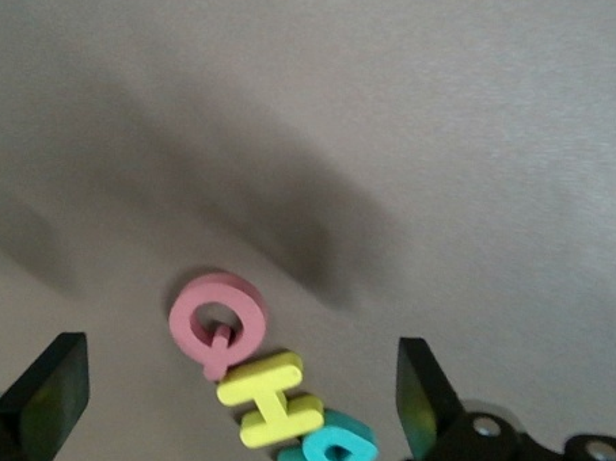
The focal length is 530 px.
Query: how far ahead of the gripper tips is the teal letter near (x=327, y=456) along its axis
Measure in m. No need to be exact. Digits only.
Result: 0.02
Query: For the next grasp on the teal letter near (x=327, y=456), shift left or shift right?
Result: right
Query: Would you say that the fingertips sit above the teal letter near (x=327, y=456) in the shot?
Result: yes
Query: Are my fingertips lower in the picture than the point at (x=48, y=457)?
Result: no
